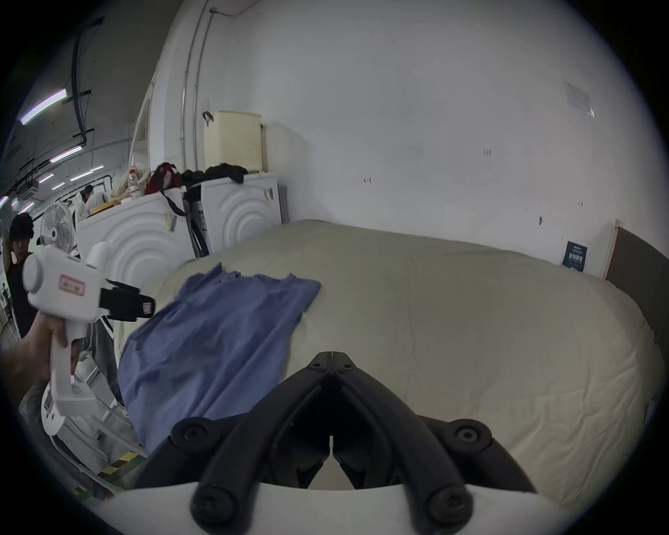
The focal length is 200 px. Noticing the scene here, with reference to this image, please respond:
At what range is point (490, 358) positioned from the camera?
24.6 cm

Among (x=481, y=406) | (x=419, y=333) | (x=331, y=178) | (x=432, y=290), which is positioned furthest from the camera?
(x=331, y=178)

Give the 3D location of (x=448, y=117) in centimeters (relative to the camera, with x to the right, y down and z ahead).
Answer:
(55.7, -73.8, 67.5)

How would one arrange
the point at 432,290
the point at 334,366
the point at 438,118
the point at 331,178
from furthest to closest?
the point at 331,178
the point at 438,118
the point at 432,290
the point at 334,366

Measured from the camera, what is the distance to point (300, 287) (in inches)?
18.60

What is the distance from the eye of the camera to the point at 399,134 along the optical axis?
0.844m

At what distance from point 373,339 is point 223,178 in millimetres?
1034

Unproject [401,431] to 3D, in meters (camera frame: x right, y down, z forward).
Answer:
(0.021, 0.050, 0.045)

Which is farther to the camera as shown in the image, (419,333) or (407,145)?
(407,145)

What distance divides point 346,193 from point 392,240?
481 mm

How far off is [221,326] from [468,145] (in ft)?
3.847

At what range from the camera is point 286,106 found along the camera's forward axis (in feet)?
3.536

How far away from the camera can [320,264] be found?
0.616m

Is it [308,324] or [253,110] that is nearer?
[308,324]

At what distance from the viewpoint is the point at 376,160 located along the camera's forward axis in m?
0.965

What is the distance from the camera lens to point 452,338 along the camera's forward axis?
0.303m

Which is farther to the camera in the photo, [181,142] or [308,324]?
[181,142]

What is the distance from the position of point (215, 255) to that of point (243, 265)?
0.745 ft

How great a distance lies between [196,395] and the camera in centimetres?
20.9

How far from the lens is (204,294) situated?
0.429m

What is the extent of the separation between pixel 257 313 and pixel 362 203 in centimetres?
93.4

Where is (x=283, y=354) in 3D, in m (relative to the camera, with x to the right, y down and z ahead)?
(-0.083, 0.141, 0.296)

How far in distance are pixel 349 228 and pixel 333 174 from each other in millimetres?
382
